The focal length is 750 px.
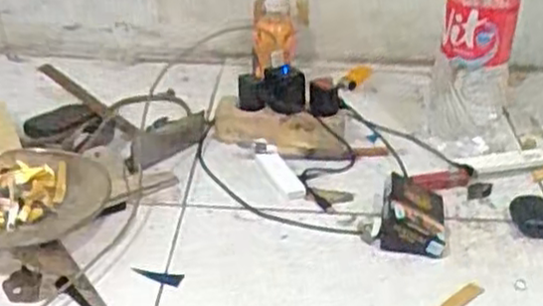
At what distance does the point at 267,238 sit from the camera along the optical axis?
0.76 m

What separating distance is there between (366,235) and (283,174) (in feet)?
0.47

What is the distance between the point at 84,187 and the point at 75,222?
6.3cm

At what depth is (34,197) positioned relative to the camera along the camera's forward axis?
739 mm

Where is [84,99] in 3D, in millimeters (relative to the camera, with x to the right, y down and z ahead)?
(-238, -68, 956)

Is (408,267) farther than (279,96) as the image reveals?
No

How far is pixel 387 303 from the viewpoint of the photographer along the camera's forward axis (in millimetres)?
666

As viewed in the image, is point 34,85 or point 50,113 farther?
point 34,85

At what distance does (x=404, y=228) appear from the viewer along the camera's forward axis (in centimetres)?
71.6

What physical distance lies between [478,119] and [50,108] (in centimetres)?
53.0

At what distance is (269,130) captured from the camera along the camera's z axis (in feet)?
2.98

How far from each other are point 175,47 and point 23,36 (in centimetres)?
23.3

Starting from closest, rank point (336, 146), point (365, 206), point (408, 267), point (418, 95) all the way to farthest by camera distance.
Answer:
point (408, 267) → point (365, 206) → point (336, 146) → point (418, 95)

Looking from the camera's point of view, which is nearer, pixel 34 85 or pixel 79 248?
pixel 79 248

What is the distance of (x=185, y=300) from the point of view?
67.6 centimetres

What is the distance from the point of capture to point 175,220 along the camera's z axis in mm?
791

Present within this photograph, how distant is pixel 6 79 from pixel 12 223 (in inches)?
16.77

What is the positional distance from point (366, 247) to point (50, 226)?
30.5cm

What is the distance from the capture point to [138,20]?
1081mm

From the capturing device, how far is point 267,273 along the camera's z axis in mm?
703

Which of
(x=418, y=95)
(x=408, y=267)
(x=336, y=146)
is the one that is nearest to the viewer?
(x=408, y=267)

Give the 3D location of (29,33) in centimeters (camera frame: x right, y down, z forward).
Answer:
(-36.4, -18.0, 113.4)

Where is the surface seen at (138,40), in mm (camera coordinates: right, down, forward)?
(-202, -172, 1146)
